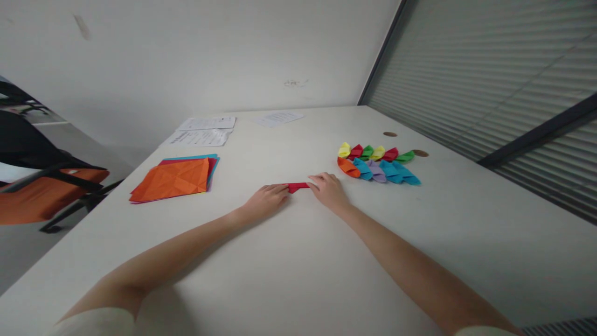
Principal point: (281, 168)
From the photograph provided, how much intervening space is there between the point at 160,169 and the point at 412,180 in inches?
31.52

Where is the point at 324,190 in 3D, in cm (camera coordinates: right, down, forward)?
(10.5, 7.3, 36.1)

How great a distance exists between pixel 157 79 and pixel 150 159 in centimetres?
75.0

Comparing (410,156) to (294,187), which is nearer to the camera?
(294,187)

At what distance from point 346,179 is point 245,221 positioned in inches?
12.69

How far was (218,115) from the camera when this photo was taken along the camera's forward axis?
2.941ft

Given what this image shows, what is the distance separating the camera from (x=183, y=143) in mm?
646

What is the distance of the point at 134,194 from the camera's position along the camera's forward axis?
421 millimetres

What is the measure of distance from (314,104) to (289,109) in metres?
0.182

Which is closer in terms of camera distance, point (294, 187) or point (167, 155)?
point (294, 187)

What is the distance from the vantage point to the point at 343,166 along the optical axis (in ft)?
1.588

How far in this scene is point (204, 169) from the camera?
49.4cm

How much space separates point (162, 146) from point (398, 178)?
2.950 ft

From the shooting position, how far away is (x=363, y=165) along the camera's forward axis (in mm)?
484

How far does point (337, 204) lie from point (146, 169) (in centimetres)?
62.6

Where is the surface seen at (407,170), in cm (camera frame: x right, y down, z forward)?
(38.6, 1.0, 45.2)

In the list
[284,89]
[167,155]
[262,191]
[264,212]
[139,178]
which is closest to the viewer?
[264,212]

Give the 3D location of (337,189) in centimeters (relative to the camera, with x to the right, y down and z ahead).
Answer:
(13.6, 6.9, 35.5)

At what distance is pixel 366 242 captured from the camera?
0.292 meters

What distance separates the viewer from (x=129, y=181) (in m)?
0.465

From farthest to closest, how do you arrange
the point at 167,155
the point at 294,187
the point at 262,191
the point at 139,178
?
the point at 167,155 > the point at 139,178 > the point at 294,187 > the point at 262,191

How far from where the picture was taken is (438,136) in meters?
0.653
